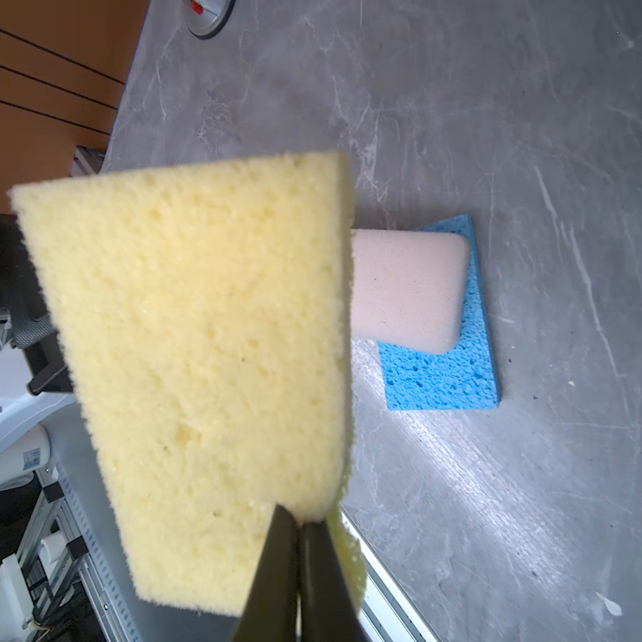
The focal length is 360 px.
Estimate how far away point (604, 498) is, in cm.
21.5
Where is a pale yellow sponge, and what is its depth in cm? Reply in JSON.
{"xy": [195, 264], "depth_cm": 7.4}
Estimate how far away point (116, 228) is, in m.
0.075
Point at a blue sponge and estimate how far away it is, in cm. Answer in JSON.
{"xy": [448, 382], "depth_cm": 24.7}
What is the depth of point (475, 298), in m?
0.232
